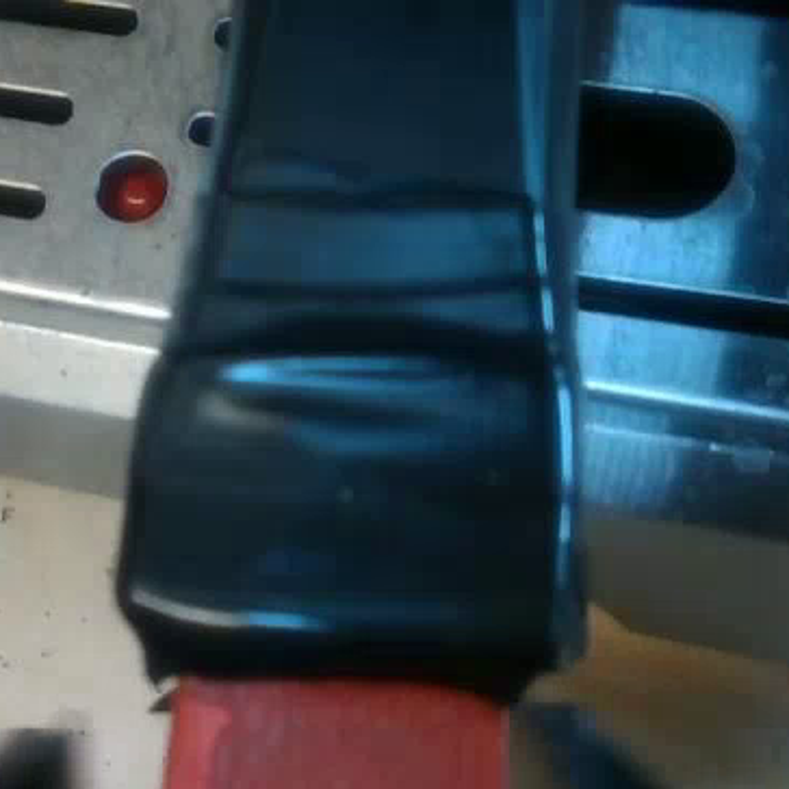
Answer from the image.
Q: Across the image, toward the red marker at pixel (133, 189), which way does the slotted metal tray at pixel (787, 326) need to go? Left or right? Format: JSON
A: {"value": "left"}
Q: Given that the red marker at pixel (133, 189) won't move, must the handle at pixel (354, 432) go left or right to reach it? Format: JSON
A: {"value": "left"}
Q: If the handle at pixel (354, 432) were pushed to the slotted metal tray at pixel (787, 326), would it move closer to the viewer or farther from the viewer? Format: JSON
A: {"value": "farther"}
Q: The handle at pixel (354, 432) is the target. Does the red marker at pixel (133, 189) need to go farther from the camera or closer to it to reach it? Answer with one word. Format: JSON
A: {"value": "closer"}
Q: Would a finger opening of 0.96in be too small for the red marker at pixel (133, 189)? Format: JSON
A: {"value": false}
